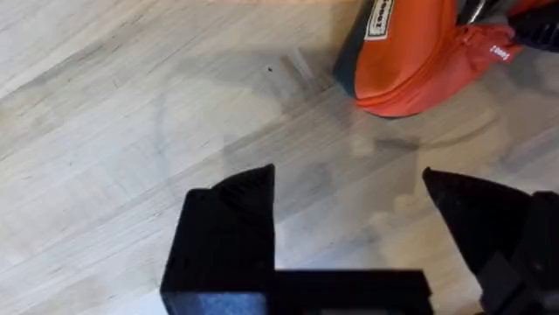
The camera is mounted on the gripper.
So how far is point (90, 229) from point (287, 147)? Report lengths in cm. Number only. 21.9
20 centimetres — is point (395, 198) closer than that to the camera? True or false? False
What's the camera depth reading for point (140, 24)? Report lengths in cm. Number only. 29.0
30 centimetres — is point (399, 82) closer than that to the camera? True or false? True
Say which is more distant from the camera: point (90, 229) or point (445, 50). point (90, 229)
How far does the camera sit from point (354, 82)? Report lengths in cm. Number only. 28.9
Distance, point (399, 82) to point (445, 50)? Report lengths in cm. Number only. 3.5
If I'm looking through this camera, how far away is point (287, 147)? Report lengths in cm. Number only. 31.2
